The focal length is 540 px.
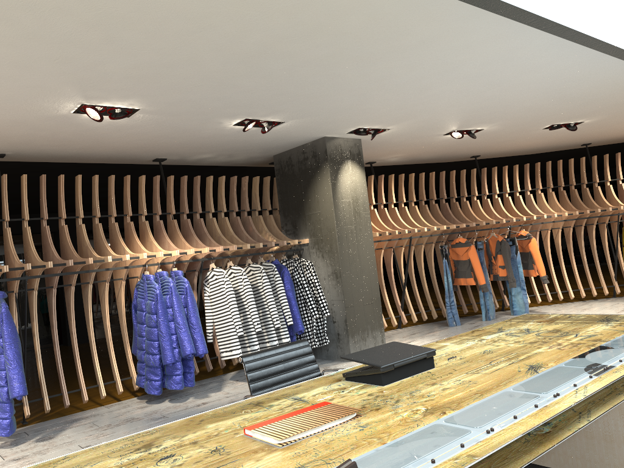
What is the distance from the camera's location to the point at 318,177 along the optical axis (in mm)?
6832

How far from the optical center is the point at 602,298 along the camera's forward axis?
962cm

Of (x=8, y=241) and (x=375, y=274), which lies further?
(x=375, y=274)

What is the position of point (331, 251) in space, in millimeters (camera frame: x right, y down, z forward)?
(239, 331, 6718)

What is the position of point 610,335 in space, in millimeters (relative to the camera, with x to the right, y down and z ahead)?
(1519, 564, 2751)

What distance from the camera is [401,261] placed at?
888cm

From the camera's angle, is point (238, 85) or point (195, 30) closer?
point (195, 30)

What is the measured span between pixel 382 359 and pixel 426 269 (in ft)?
67.0

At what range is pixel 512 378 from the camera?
215cm

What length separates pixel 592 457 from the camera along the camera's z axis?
2.71 metres

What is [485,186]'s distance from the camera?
9.48 metres

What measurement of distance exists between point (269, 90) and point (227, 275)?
227 centimetres

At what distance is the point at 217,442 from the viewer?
178cm

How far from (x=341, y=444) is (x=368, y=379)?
27.8 inches

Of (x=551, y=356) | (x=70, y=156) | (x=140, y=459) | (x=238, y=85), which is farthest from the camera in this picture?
(x=70, y=156)

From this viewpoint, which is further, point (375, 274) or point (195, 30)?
point (375, 274)

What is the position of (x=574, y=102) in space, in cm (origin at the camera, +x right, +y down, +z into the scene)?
(311, -145, 640)

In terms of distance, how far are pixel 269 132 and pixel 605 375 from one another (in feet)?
15.4

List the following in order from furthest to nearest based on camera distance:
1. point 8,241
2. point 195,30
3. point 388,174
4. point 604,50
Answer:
point 388,174 > point 8,241 > point 604,50 > point 195,30

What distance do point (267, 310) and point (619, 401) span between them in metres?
4.62

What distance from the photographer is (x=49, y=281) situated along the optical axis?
574 cm

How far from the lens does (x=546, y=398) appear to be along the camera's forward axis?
1847 mm

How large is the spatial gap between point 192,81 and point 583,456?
3.56 meters
